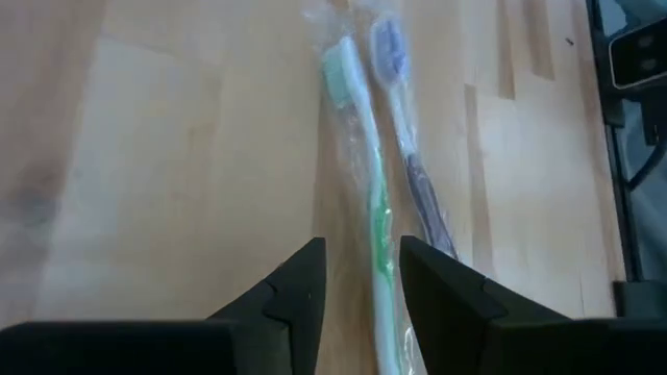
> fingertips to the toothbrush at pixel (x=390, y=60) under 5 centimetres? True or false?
false
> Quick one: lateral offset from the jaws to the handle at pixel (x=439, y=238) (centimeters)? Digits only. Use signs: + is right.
+4.0
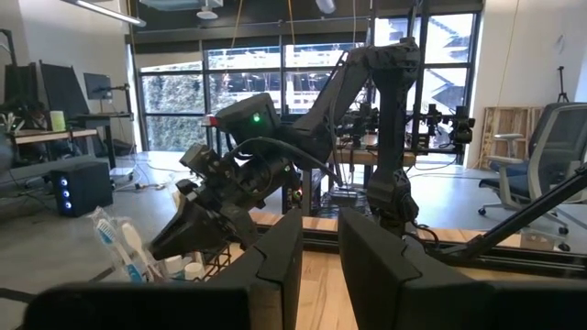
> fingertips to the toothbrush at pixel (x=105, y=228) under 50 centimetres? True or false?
true
